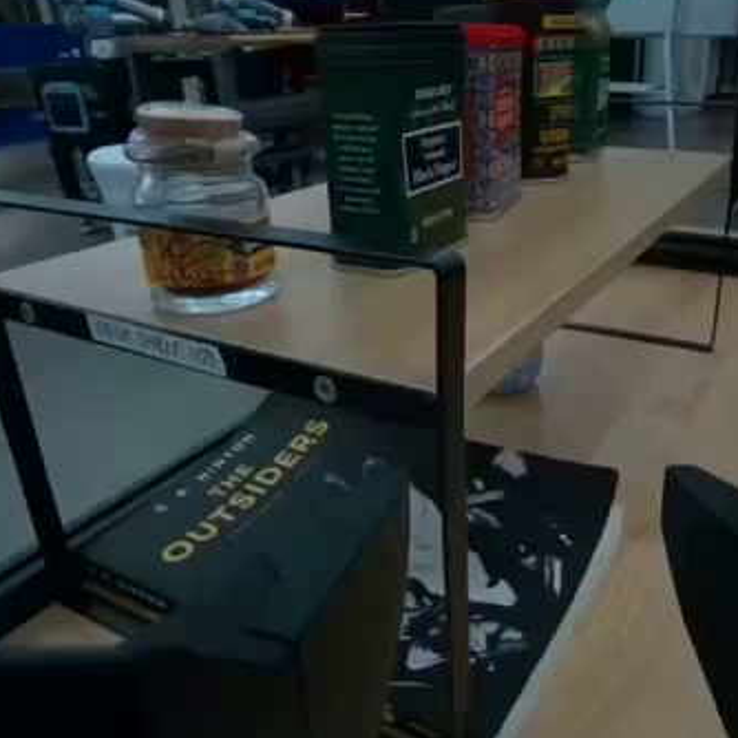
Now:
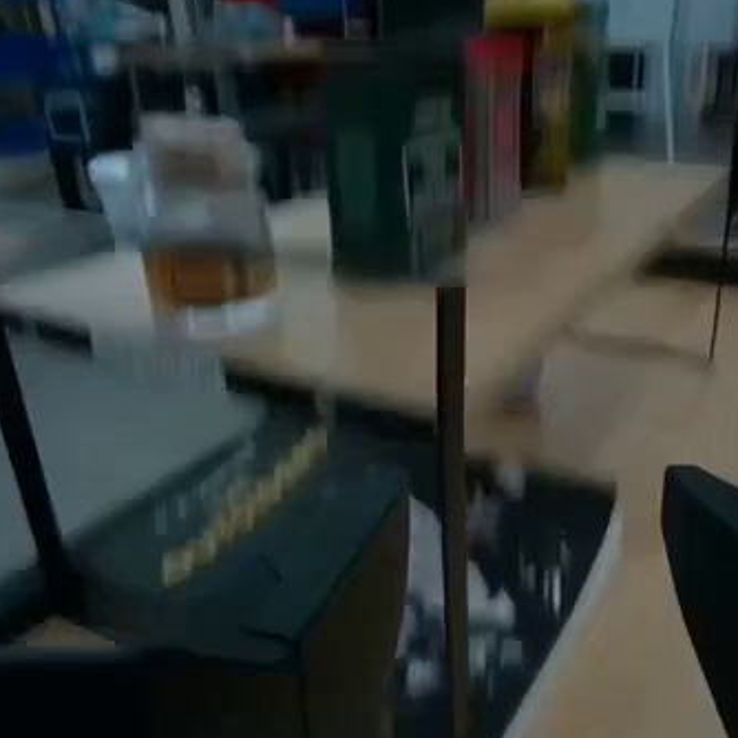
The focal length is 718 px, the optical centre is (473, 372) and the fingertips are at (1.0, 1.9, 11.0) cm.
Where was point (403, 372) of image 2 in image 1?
[402, 360]
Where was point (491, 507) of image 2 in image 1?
[492, 495]
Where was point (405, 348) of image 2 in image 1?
[405, 336]
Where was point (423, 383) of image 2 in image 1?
[423, 370]
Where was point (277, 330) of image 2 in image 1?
[276, 319]
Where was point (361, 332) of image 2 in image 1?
[361, 320]
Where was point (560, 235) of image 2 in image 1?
[561, 223]
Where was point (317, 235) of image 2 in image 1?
[316, 224]
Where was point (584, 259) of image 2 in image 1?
[585, 248]
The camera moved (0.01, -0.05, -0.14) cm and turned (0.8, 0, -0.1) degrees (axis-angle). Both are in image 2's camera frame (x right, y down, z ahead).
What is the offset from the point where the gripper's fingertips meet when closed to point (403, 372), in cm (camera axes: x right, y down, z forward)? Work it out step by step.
In image 1: (402, 360)
Lens distortion: small
Corrected for the turn = (402, 360) rotated by (-0.8, 0, 0.1) degrees = (402, 370)
Parallax in y = 370 - 372 = -2 px, too small to triangulate
Estimated depth ≈ 19.1 cm
Right of the camera = (x - centre x) * depth / focal length = (403 - 473) * 19.1 / 718 = -1.9 cm
Down from the camera = (y - centre y) * depth / focal length = (372 - 372) * 19.1 / 718 = 0.0 cm
From the fingertips = (right, down, depth) - fingertips = (-1.9, 0.0, 19.1) - (1.0, 1.9, 11.0) = (-2.9, -1.9, 8.1) cm
Would the fingertips close on that exact spot? no
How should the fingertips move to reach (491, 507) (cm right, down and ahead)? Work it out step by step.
In image 1: (492, 495)
Lens distortion: small
Corrected for the turn = (492, 495) rotated by (-0.8, 0, 0.1) degrees = (492, 505)
Parallax in y = 505 - 507 = -2 px, too small to triangulate
Estimated depth ≈ 33.7 cm
Right of the camera = (x - centre x) * depth / focal length = (491 - 473) * 33.7 / 718 = 0.8 cm
Down from the camera = (y - centre y) * depth / focal length = (507 - 372) * 33.7 / 718 = 6.3 cm
From the fingertips = (right, down, depth) - fingertips = (0.8, 6.3, 33.7) - (1.0, 1.9, 11.0) = (-0.2, 4.4, 22.7) cm
Would the fingertips close on that exact spot? no
